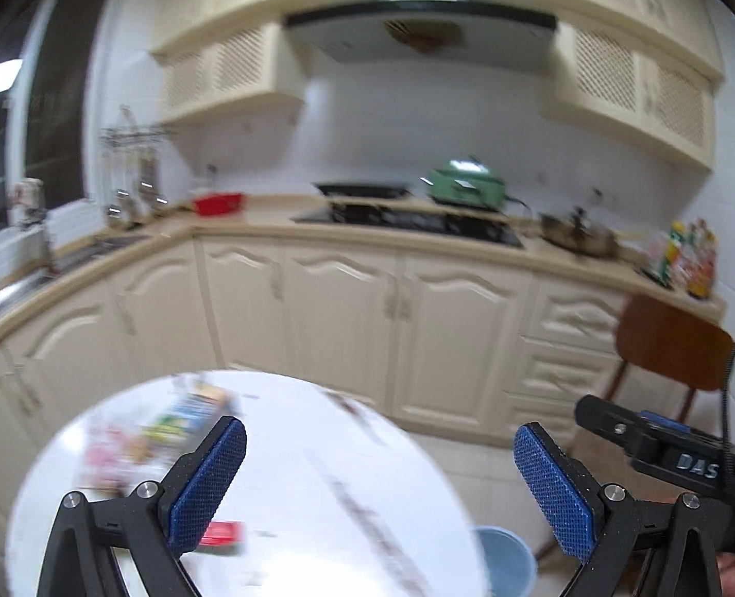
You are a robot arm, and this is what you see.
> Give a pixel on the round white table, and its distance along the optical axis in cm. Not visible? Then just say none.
295,496, 25 centimetres
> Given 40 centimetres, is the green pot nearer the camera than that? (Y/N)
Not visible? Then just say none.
N
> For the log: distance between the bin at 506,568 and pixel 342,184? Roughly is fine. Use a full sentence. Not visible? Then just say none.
The distance separating the bin at 506,568 and pixel 342,184 is roughly 132 centimetres.
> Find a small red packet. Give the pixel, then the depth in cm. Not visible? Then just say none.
220,535, 21 centimetres
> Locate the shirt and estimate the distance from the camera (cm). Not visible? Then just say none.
none
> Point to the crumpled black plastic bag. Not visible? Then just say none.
none
